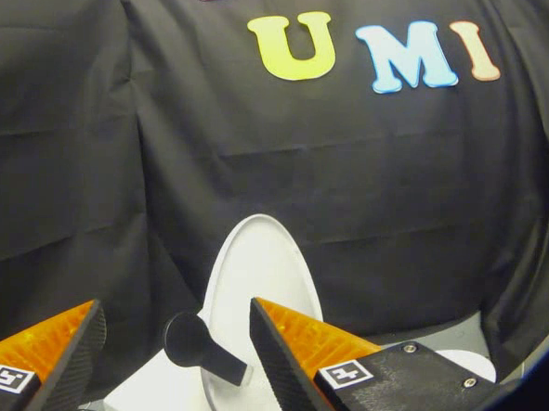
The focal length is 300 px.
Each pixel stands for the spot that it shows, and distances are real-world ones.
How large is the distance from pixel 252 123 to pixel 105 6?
33.11 inches

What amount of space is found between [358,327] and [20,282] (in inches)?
48.56

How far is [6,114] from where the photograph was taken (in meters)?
0.518

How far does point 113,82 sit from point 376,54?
3.251 ft

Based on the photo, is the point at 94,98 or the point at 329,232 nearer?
the point at 94,98

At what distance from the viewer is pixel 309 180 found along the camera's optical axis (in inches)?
42.33

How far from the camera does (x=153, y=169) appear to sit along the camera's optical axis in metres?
1.041

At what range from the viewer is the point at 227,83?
1027 millimetres

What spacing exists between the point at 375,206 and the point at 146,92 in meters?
0.980

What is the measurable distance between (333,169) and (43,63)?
3.405ft

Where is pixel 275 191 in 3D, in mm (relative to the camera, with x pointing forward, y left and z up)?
(1089, -4, 56)

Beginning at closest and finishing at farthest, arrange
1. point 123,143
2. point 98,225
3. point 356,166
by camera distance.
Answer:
1. point 98,225
2. point 123,143
3. point 356,166

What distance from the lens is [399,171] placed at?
1.040 m

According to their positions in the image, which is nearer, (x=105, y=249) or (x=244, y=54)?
(x=105, y=249)

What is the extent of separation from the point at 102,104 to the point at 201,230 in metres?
0.634

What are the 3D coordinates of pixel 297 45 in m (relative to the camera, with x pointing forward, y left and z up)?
(1.002, -0.129, 0.670)

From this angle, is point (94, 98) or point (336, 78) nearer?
point (94, 98)

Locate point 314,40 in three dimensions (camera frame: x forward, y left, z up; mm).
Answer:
(993, -198, 693)

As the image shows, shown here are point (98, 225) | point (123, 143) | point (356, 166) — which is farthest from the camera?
point (356, 166)

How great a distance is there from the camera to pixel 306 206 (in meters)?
1.092

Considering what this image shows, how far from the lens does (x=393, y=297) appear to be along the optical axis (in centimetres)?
113.3

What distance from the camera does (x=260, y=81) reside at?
40.37 inches

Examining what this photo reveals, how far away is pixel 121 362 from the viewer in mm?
822
